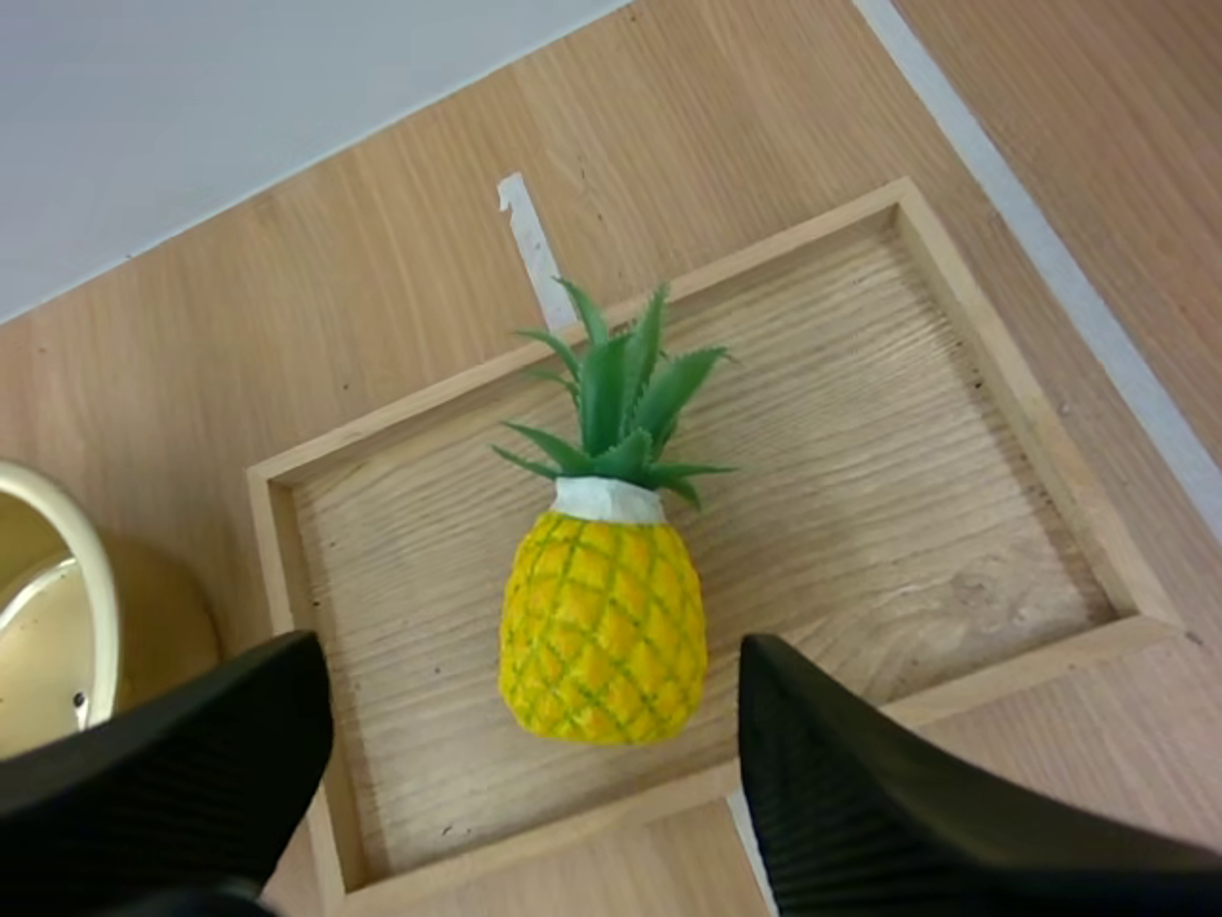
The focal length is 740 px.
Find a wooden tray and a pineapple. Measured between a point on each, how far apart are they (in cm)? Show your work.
Wooden tray: at (913, 524), depth ≈ 23.1 cm
Pineapple: at (604, 654), depth ≈ 18.8 cm
Difference across the image ≈ 10.0 cm
Depth difference = 23.1 - 18.8 = 4.3 cm
Total distance = sqrt(difference across the image^2 + depth difference^2) = sqrt(10.0^2 + 4.3^2) = 10.9 cm
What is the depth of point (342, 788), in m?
0.25
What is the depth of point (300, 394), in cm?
31.1
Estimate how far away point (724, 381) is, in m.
0.26
